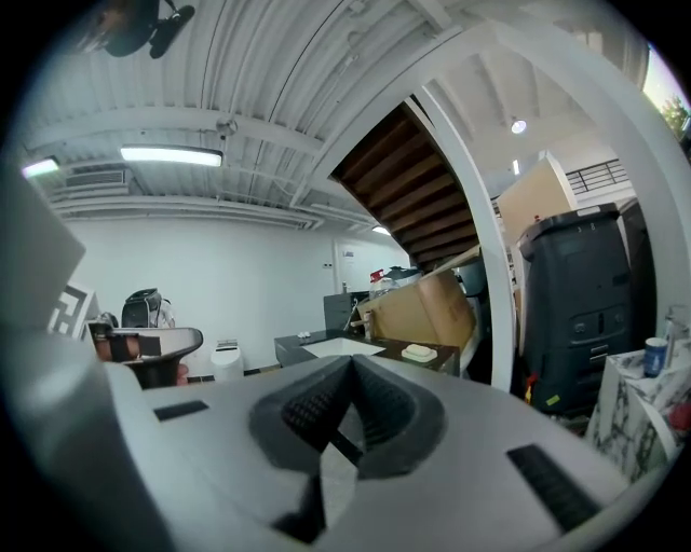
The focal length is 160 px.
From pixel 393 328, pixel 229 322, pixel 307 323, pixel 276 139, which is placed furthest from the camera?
pixel 307 323

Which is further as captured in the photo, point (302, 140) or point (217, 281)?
point (217, 281)

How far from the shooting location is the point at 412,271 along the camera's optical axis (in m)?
2.018

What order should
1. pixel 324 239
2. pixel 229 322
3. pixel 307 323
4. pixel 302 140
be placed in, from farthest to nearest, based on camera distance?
1. pixel 324 239
2. pixel 307 323
3. pixel 229 322
4. pixel 302 140

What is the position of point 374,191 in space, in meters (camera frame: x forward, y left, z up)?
(2.212, -0.357, 1.204)

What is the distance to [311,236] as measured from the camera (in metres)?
3.374

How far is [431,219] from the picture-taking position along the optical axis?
7.313ft

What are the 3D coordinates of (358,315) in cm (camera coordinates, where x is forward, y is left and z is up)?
(115.8, -6.9, -30.0)

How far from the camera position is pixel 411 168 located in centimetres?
171.6

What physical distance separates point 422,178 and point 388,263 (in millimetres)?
3074

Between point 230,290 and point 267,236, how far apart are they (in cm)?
117.1

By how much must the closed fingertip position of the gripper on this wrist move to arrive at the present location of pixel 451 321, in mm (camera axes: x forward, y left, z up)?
(594, -503, -180)

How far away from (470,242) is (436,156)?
1452 mm

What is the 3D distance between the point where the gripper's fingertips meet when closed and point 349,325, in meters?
1.126

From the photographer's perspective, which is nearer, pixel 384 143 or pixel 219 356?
pixel 384 143

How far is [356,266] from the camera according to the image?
3.977 m

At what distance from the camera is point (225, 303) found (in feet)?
7.332

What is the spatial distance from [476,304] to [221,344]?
3.282 meters

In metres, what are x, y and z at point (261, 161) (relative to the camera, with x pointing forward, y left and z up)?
(1.775, 1.174, 1.514)

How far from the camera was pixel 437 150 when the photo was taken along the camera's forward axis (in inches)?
53.43

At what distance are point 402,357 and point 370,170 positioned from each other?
2.173 meters

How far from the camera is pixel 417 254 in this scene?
2992 mm

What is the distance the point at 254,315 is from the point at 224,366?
101.7 centimetres

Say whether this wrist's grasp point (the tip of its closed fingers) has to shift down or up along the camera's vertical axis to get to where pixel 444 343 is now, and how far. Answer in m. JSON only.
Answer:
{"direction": "down", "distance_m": 0.255}

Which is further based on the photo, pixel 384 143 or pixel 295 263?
pixel 295 263

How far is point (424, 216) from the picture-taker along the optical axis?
2.124 m

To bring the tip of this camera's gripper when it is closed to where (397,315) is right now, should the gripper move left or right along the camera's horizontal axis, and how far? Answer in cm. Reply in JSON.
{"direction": "right", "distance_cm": 25.4}
